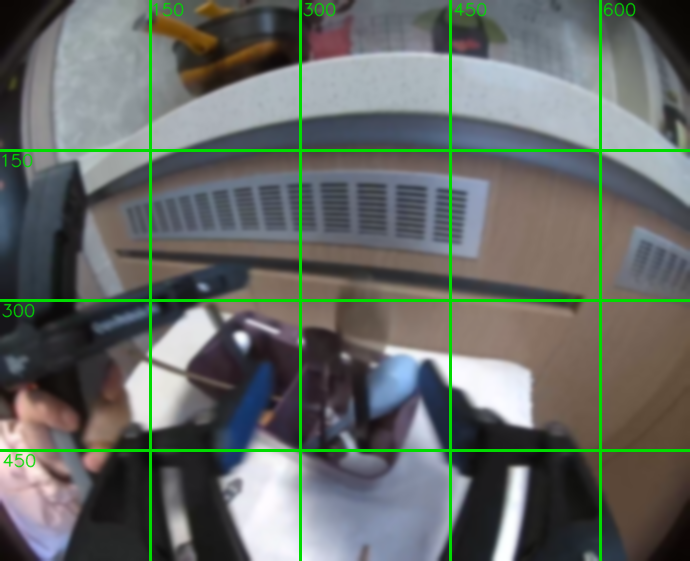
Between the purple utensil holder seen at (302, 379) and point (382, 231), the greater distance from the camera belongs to point (382, 231).
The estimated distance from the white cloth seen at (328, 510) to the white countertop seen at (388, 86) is 36.0 cm.
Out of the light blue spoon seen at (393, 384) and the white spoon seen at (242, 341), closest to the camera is the light blue spoon.
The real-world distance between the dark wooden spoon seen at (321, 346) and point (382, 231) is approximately 13.2 cm.
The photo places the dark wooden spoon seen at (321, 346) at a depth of 19.0 cm.
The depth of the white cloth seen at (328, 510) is 18.3 cm.
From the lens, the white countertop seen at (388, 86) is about 15.6 cm away.
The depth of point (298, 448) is 15.1 cm.
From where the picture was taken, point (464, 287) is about 27.7 cm away.
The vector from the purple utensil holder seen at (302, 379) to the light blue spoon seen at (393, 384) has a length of 7.6 cm.
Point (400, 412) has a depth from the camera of 16.3 cm.
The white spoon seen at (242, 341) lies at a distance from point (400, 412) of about 15.5 cm.
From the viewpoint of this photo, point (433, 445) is 22.6 cm away.
